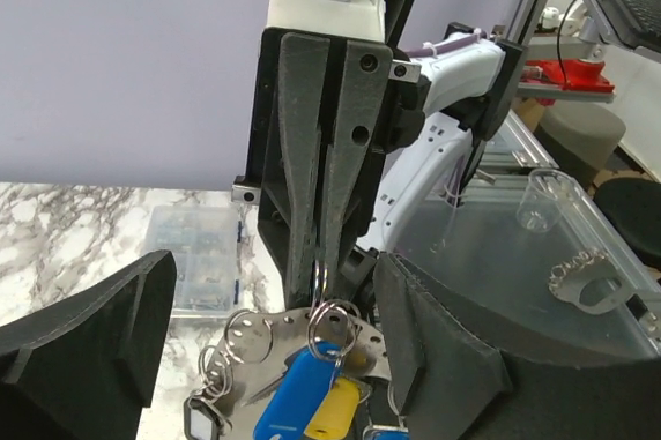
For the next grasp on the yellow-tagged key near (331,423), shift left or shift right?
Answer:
right
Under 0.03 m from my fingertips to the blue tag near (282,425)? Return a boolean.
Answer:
false
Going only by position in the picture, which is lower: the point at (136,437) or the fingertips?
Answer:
the point at (136,437)
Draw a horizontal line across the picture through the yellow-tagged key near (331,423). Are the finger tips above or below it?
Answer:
above
